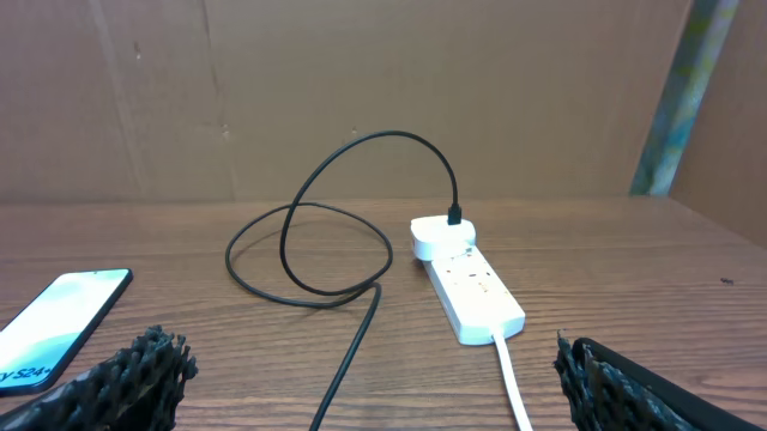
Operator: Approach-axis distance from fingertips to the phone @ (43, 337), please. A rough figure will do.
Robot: 19 centimetres
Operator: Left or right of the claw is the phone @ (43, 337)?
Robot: Left
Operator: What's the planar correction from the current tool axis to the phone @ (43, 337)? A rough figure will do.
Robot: Left by 29 centimetres, down by 17 centimetres
